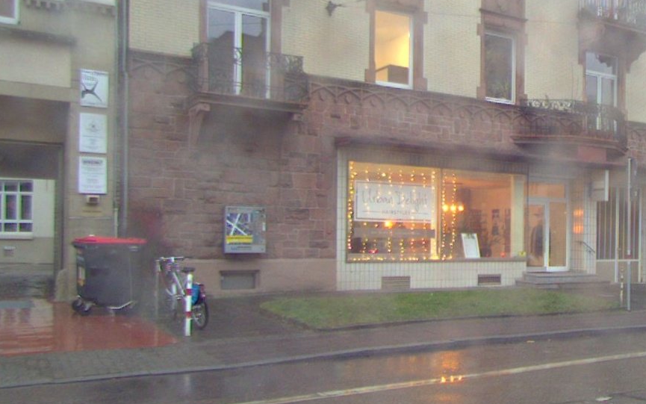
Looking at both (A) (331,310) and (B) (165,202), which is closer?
(A) (331,310)

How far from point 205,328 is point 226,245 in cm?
556

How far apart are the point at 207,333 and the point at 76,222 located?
585 cm

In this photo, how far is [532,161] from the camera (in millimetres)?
20958

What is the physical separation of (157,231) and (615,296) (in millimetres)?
9504

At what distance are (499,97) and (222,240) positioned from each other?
885 centimetres

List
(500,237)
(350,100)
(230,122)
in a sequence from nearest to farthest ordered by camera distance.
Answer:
(230,122)
(350,100)
(500,237)

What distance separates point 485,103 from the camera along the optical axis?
2035 cm

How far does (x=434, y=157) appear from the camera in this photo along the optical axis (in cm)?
1963

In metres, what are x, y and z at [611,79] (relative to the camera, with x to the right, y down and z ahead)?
(9.30, -3.86, 22.76)

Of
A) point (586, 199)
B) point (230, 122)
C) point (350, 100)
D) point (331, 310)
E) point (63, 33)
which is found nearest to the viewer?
point (331, 310)

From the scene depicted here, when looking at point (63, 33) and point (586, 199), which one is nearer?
point (63, 33)

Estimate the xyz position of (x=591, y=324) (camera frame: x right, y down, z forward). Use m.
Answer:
(4.77, 2.11, 12.50)

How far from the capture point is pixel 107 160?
16.3m

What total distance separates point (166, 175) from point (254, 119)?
7.69 feet

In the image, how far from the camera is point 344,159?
60.8 feet

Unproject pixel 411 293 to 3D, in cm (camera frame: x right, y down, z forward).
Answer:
(182, 180, 1500)

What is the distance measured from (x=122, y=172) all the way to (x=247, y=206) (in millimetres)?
2617

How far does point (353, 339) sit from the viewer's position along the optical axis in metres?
10.7

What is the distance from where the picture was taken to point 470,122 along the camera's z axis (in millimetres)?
20205

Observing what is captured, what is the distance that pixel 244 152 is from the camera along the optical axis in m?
17.6

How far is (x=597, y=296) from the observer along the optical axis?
15042 mm
